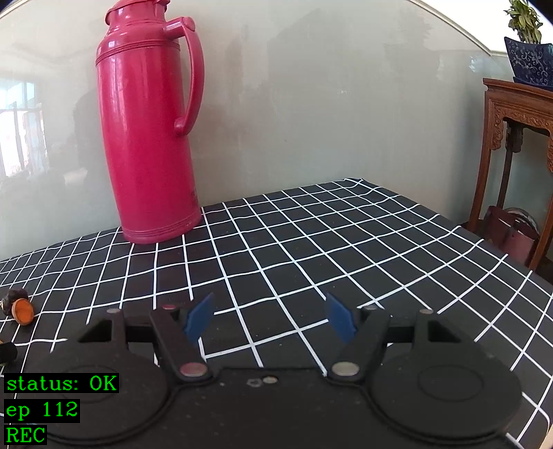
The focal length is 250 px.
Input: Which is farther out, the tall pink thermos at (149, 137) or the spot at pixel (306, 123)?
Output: the spot at pixel (306, 123)
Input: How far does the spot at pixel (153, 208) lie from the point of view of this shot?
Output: 32.5 cm
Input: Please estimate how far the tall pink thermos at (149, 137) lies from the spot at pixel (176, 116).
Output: 4.8 cm
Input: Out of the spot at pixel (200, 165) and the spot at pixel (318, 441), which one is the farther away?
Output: the spot at pixel (200, 165)
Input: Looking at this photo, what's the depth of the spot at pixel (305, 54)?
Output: 41.6 cm
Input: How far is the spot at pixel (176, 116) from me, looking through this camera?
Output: 30.2 cm
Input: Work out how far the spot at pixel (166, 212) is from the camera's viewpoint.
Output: 33.5 cm
